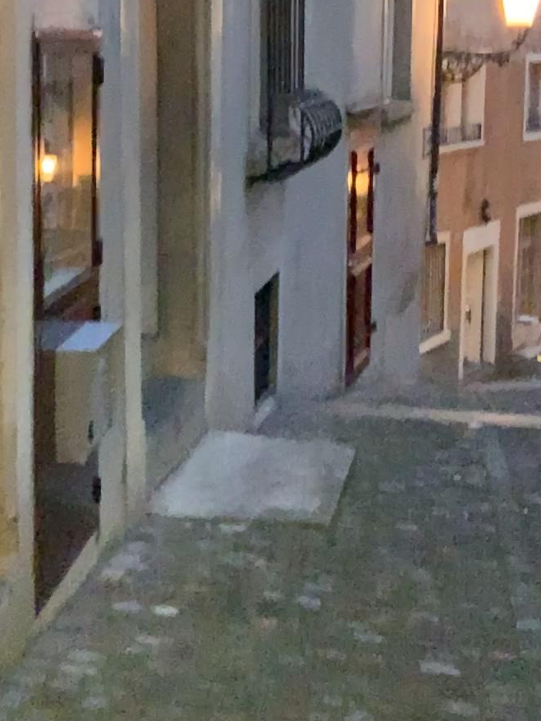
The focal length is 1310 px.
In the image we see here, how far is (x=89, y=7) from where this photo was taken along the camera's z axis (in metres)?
3.60

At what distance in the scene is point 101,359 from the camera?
382 centimetres

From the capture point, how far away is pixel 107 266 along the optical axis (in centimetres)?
386

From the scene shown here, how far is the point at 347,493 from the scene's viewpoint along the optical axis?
4780 millimetres

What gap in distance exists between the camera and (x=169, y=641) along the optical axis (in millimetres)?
3448

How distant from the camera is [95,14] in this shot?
365 cm

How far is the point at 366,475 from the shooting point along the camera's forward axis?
5007mm
